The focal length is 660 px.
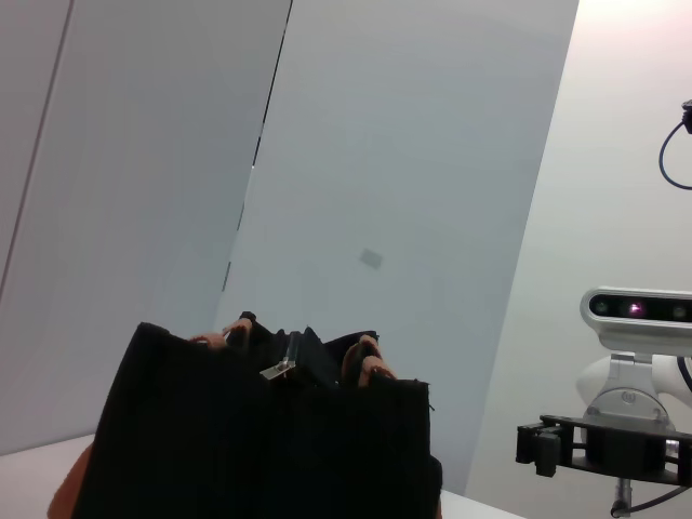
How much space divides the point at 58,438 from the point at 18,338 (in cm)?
15.0

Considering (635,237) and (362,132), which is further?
(635,237)

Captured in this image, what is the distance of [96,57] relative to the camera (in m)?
0.62

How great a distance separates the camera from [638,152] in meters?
1.85

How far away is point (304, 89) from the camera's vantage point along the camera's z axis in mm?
984

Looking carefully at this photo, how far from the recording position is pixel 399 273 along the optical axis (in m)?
0.94

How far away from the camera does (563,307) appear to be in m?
2.14

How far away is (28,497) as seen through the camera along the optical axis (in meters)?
0.57

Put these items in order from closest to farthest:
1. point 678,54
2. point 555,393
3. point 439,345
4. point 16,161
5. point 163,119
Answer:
point 16,161 < point 163,119 < point 439,345 < point 678,54 < point 555,393

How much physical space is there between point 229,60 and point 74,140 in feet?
0.96

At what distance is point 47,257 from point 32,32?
20.0cm

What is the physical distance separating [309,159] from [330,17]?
0.696 ft

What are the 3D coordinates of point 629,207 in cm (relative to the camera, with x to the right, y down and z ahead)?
(83.5, -16.0, 190.9)

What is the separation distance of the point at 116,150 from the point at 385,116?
42.1 centimetres

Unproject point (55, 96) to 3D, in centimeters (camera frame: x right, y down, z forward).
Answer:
(-24.8, -14.6, 58.3)

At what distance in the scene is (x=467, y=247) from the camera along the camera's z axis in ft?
3.05

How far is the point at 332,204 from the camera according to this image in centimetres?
96.7

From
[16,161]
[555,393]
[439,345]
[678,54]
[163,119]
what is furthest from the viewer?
[555,393]

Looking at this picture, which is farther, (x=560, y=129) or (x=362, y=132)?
(x=560, y=129)

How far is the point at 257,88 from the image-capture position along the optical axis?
37.27 inches

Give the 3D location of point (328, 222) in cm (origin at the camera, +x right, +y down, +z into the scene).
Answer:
(-1.6, -6.0, 96.6)

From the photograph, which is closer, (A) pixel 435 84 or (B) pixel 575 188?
(A) pixel 435 84

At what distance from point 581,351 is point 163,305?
1.66 metres
